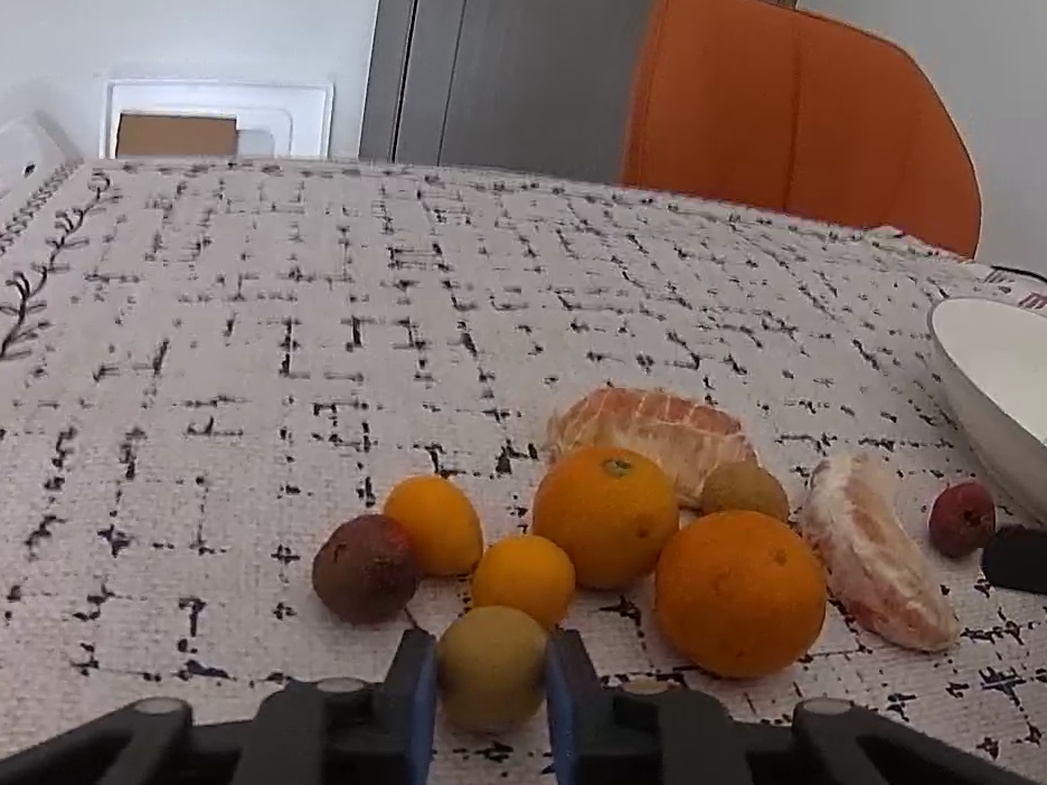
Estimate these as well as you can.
[request] Depth reading at the peeled citrus wedge?
[A] 10.1cm
[B] 44.1cm
[C] 92.4cm
[D] 21.1cm
[reply] D
[request] Does the width of the dark brownish-red fruit near [366, 569] exceed 1cm?
[A] Yes
[B] No
[reply] A
[request] What's nearer the camera in this picture, the worktop or the small round greenish-brown fruit near [491, 667]?
[A] the worktop
[B] the small round greenish-brown fruit
[reply] B
